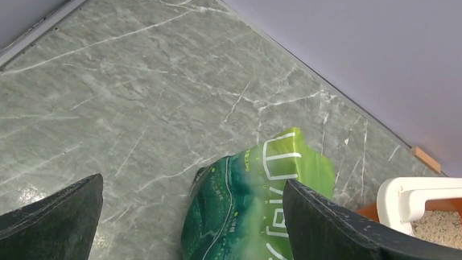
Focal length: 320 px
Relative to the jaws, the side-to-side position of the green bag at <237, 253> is 3.5cm right.
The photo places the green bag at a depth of 28.5cm.
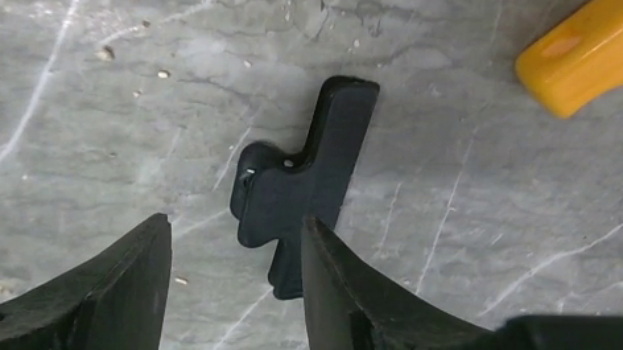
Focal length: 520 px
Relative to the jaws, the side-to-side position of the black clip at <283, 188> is 1.6cm right.
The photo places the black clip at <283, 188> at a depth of 19.3cm.
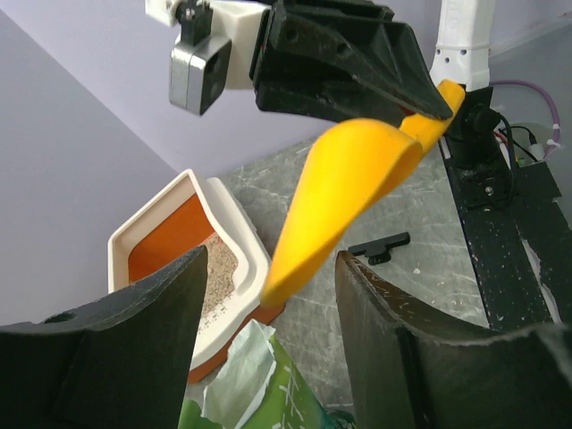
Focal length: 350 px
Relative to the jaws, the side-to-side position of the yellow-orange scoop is 3.9cm right.
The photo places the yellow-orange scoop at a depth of 15.1cm.
